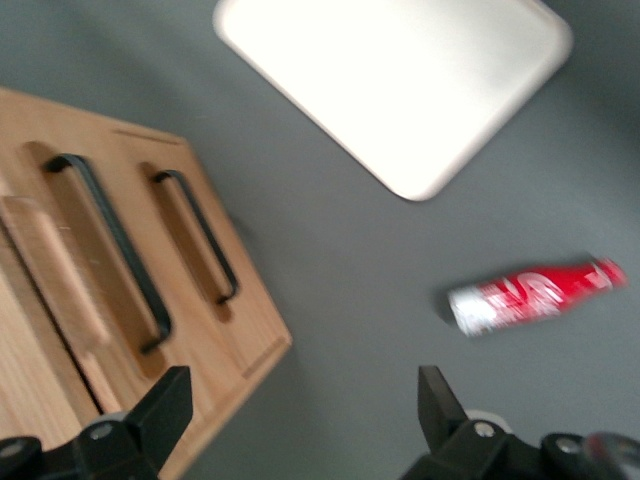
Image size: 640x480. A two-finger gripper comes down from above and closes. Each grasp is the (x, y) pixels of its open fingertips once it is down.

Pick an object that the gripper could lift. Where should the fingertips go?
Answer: [[513, 263], [535, 319]]

